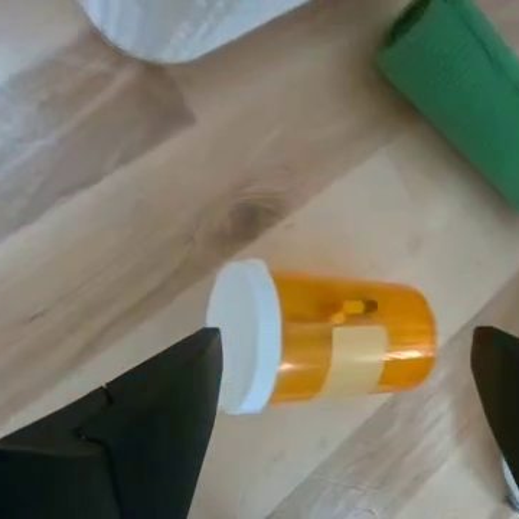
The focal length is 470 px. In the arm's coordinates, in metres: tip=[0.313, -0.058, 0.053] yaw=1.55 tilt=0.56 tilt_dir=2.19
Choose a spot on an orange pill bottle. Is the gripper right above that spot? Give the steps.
Orange pill bottle: at (323, 342)
Spot straight below the gripper: (307, 329)
Offset right in the picture ≈ 0.005 m
Offset up in the picture ≈ -0.005 m
Picture right, in the arm's axes = (cos(yaw), sin(yaw)) = (cos(1.55), sin(1.55)) = (0.021, 1.000)
Picture up, in the arm's axes = (-sin(yaw), cos(yaw)) = (-1.000, 0.021)
Move = offset right × picture right + offset up × picture up = 0.005 × (0.021, 1.000) + (-0.005) × (-1.000, 0.021) = (0.005, 0.005) m
Target = tip + move = (0.313, -0.058) + (0.005, 0.005) = (0.318, -0.053) m
Length of the move = √(0.005² + 0.005²) = 0.007 m
Lined up (within 0.02 m)? 0.007 < 0.02, so yes
